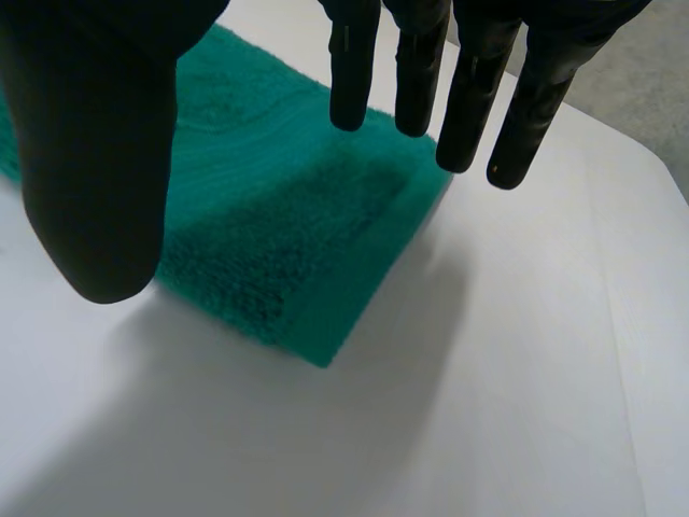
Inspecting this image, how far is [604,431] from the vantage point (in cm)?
21.1

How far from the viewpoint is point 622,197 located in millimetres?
402

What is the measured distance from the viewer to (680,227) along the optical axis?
1.346ft

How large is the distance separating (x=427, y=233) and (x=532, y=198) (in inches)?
5.17

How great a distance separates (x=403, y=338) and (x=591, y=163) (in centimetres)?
35.4

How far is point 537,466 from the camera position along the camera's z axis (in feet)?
0.60

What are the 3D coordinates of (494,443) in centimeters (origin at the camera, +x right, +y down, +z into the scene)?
(6.6, 8.1, 18.0)

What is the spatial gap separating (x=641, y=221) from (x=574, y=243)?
0.13m

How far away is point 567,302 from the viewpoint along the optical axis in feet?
0.87

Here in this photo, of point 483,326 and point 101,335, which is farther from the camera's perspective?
point 483,326

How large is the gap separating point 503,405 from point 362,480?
0.271 ft

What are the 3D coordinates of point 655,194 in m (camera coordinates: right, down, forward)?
(0.332, -0.064, 0.443)

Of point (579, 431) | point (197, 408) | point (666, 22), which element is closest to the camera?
point (197, 408)

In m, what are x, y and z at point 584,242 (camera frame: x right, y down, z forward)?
(0.182, -0.009, 0.316)

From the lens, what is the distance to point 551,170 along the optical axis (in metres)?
0.38

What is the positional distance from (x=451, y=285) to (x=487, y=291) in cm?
2.5

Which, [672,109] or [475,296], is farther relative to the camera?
[672,109]

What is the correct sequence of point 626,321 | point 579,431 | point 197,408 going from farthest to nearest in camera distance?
1. point 626,321
2. point 579,431
3. point 197,408

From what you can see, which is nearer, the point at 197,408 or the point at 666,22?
the point at 197,408

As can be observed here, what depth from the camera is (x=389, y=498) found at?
0.489ft

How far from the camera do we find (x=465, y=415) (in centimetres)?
18.3

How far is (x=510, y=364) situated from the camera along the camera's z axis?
0.21m

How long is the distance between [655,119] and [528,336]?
1.620ft
